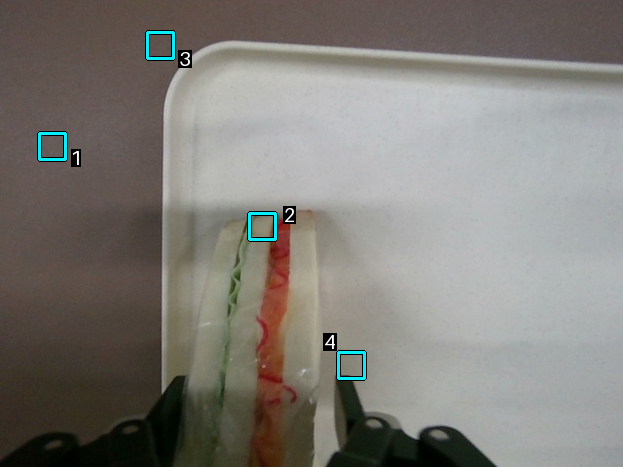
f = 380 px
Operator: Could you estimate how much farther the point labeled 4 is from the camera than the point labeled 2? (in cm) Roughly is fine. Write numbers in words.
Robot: three centimetres
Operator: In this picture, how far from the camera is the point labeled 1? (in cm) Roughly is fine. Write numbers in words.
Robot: twenty centimetres
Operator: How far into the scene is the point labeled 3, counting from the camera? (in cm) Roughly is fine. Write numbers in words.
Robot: nineteen centimetres
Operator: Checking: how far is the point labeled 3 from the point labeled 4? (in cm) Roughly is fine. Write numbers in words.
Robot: nineteen centimetres
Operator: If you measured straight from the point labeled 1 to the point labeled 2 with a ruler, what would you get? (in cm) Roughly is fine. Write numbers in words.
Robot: thirteen centimetres
